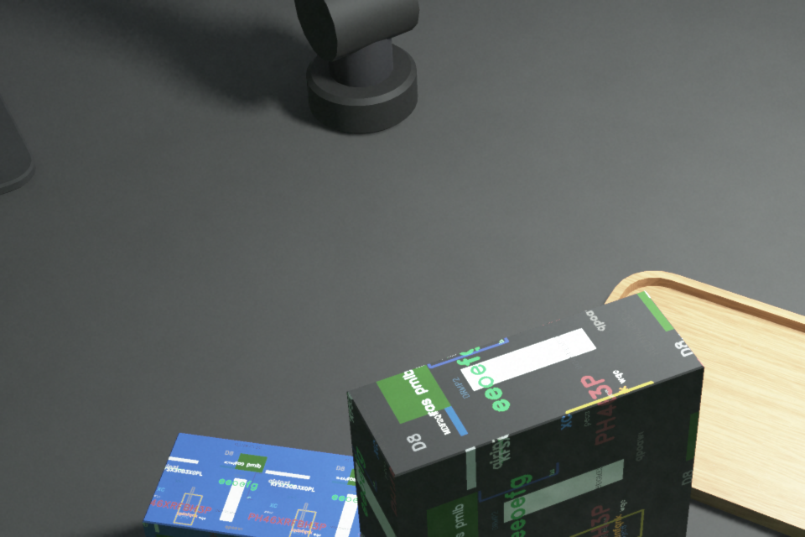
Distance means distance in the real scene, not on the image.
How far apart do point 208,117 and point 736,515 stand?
55.9 cm

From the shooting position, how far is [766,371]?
1.16 metres

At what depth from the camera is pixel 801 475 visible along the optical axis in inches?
43.12

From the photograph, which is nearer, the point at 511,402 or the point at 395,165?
the point at 511,402

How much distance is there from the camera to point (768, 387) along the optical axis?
1.15m

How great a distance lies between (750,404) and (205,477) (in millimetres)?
368

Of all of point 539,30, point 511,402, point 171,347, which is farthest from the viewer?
point 539,30

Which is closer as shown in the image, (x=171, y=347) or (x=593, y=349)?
(x=593, y=349)

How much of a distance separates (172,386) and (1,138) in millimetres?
312

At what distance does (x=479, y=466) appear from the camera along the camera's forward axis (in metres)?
0.85

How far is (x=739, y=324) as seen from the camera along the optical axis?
1.20 metres

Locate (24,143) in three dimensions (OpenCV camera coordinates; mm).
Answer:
(-299, -99, 1367)

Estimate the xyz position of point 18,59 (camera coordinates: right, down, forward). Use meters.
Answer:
(-0.327, -0.178, 1.467)

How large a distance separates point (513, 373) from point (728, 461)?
286 millimetres

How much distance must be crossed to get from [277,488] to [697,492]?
10.53 inches

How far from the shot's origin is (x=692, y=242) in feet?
4.15

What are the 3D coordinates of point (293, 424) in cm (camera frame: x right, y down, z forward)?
(-7.3, 10.4, 115.0)

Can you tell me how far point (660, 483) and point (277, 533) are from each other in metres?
0.22

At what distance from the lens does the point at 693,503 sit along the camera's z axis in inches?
42.76

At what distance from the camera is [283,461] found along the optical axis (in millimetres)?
1028

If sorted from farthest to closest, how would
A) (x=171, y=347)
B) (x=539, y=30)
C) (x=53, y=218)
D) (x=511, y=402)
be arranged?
(x=539, y=30) > (x=53, y=218) > (x=171, y=347) > (x=511, y=402)

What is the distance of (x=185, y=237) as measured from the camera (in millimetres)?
1292
